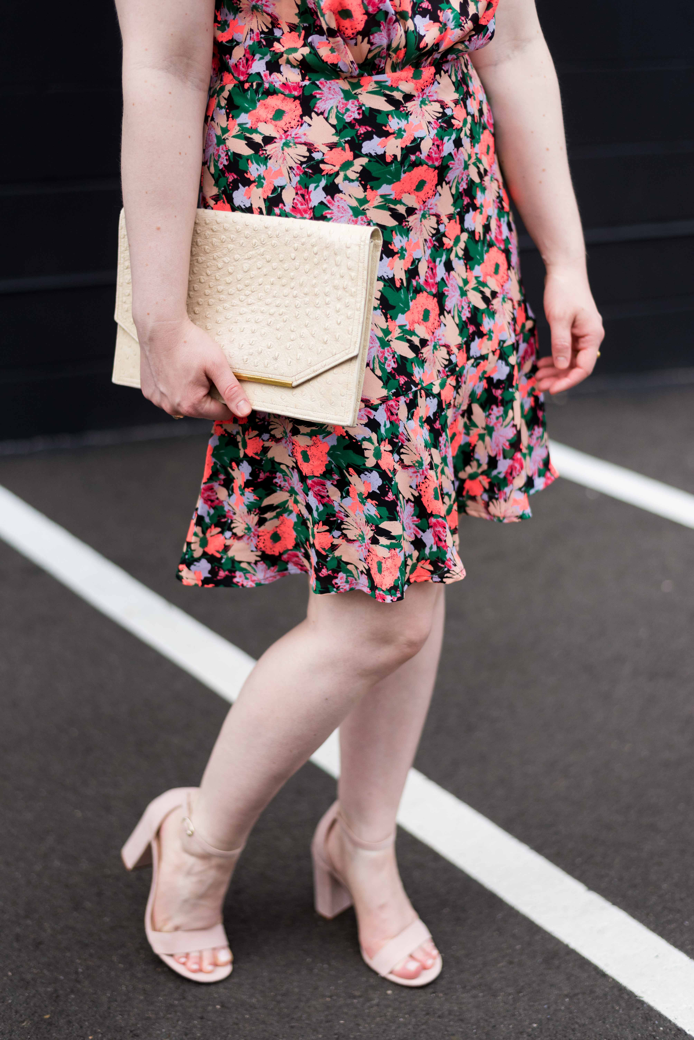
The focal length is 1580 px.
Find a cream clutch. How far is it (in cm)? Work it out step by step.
Pixel: (275, 309)
Endpoints: (120, 265), (367, 334)
Apparent span = sqrt((367 - 120)^2 + (334 - 265)^2) = 256 px
Physical span: about 25.1 cm
Distance = focal length * physical span / apparent span = 1580 * 25.1 / 256 = 154.9 cm
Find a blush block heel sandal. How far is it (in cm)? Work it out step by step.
Pixel: (148, 856)
Endpoints: (156, 798), (195, 981)
Apparent span = sqrt((195 - 156)^2 + (981 - 798)^2) = 187 px
Physical span: about 22.1 cm
Distance = focal length * physical span / apparent span = 1580 * 22.1 / 187 = 186.7 cm
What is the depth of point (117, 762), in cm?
223.4
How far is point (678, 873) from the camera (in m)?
1.977
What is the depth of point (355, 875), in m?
1.866
